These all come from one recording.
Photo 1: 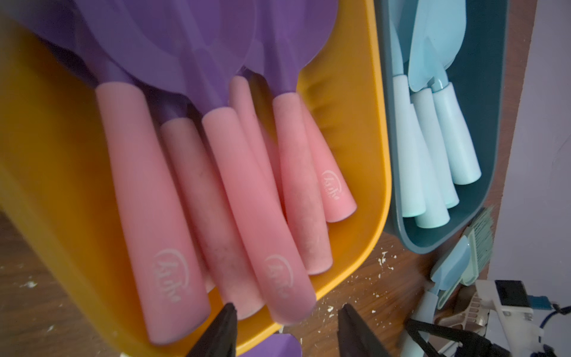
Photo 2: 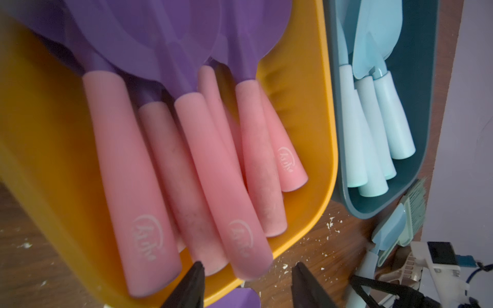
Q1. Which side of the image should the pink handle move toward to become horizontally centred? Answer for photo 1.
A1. right

